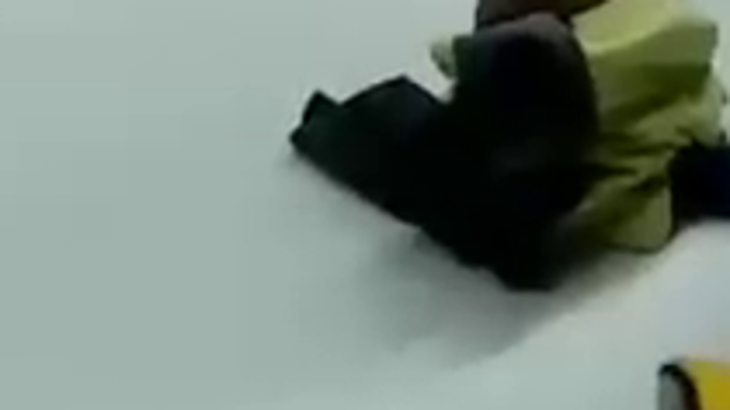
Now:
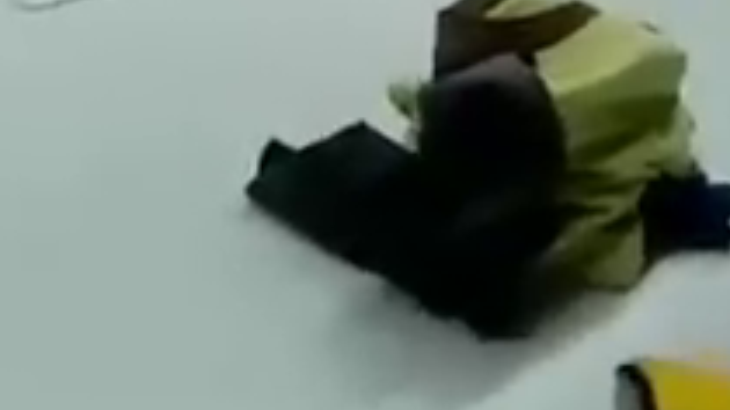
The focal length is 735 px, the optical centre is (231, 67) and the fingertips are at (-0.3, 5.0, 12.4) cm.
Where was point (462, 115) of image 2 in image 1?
[498, 68]
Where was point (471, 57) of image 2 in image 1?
[510, 14]
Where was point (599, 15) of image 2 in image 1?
out of view
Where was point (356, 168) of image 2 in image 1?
[397, 118]
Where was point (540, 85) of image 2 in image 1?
[575, 44]
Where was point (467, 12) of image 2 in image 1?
out of view
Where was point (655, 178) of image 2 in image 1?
[685, 145]
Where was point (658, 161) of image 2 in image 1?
[688, 128]
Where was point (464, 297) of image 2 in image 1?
[492, 248]
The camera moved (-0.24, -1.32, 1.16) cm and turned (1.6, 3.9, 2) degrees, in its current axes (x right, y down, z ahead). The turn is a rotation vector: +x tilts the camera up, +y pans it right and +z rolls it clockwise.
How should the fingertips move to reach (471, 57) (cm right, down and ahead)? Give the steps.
Same point in image 1: (510, 14)
Lens distortion: too large to triangulate
Depth ≈ 32.8 cm
Right of the camera ≈ 11.1 cm
Down from the camera ≈ -0.5 cm
From the fingertips = (right, down, depth) - fingertips = (11.1, -0.5, 32.8) - (-0.3, 5.0, 12.4) = (11.4, -5.5, 20.4) cm
Between the fingers? no
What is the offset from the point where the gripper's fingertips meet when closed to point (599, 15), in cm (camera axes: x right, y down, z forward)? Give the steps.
Same point in image 1: out of view, so can't triangulate
Depth ≈ 31.1 cm
Right of the camera ≈ 17.1 cm
Down from the camera ≈ -2.4 cm
From the fingertips = (right, down, depth) - fingertips = (17.1, -2.4, 31.1) - (-0.3, 5.0, 12.4) = (17.4, -7.4, 18.7) cm
Between the fingers? no
